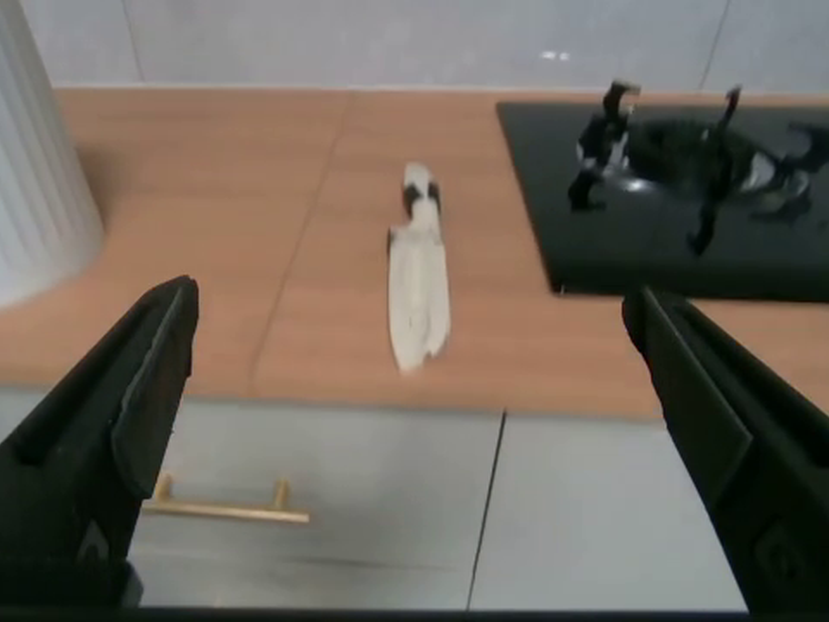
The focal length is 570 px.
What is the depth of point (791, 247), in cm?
48.0
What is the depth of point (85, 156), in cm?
60.3
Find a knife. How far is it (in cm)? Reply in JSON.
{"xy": [417, 249], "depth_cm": 44.5}
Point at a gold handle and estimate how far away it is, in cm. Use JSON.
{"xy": [275, 512], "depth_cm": 44.7}
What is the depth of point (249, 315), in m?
0.40
